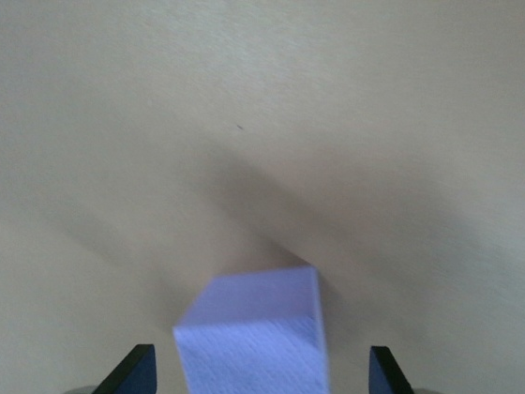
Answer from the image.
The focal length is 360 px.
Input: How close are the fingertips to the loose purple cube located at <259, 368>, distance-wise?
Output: 10 mm.
